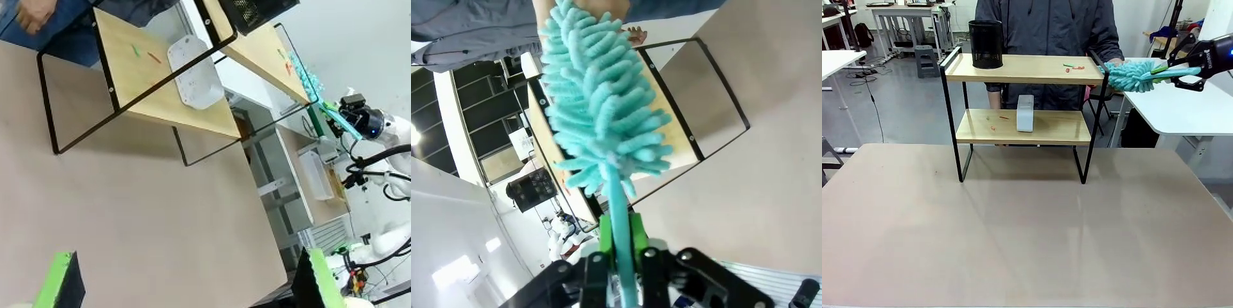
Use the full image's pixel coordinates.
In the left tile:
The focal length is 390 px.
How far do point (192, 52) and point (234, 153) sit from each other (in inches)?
21.33

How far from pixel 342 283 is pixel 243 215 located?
121.7 centimetres

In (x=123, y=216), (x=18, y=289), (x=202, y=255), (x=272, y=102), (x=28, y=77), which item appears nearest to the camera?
(x=18, y=289)

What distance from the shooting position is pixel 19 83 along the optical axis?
1.982 ft

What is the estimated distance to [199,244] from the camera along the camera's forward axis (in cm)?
86.4

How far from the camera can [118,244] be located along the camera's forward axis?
2.142ft

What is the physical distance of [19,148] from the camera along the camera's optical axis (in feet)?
1.82

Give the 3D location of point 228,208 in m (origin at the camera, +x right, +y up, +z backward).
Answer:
(0.064, -0.150, -1.049)

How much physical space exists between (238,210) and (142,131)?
39.1 cm

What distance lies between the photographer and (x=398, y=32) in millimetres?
3253

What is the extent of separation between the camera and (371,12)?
2904 mm

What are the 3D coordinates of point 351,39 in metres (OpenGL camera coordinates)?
(1.349, 1.022, -3.273)

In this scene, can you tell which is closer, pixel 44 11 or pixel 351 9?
pixel 44 11

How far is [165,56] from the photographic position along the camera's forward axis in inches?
29.66

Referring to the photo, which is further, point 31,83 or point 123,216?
point 123,216

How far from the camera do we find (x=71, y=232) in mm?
579

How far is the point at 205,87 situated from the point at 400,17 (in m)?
3.23
